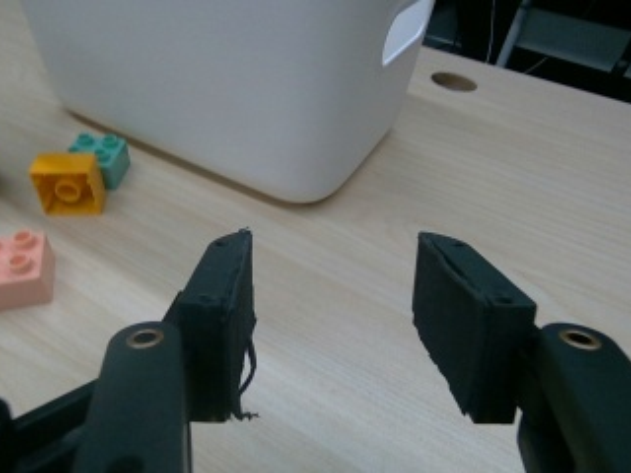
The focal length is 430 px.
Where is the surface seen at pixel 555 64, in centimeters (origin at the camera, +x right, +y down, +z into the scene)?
(96.4, -69.5, 175.9)

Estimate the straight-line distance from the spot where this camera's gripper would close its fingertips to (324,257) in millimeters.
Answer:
134

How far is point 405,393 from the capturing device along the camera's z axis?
0.191m

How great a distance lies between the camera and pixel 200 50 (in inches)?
8.67

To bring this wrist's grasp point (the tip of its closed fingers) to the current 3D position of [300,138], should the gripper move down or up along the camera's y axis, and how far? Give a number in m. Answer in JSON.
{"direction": "up", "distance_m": 0.061}

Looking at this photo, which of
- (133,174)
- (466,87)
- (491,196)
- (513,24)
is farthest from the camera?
(513,24)

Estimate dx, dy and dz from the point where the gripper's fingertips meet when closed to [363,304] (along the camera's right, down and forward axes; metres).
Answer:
(0.021, 0.027, 0.112)

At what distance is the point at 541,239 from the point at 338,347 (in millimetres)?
165

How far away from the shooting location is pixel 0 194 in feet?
0.822

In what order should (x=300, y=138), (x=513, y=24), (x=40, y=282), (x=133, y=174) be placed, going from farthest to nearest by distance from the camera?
(x=513, y=24) → (x=133, y=174) → (x=300, y=138) → (x=40, y=282)

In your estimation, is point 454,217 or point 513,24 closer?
point 454,217

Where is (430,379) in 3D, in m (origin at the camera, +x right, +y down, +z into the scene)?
(0.053, 0.066, 0.198)

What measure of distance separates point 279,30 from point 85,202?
0.493 feet

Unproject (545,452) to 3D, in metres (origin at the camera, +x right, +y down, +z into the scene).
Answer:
(0.035, 0.033, 0.066)

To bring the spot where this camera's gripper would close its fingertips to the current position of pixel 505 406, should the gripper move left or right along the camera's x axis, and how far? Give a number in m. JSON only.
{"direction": "right", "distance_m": 0.030}

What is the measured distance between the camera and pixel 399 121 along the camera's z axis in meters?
0.378

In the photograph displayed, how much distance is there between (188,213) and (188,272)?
0.158 feet

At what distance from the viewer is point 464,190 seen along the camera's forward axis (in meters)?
0.312

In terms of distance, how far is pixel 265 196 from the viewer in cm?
28.0

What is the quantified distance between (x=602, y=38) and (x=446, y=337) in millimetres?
2021

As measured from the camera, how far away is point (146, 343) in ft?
0.217

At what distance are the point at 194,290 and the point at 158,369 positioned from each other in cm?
1.7

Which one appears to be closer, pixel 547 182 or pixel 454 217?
pixel 454 217

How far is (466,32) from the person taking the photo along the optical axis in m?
1.910

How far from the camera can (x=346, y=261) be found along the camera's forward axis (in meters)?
0.246

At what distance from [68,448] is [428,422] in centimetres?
15.7
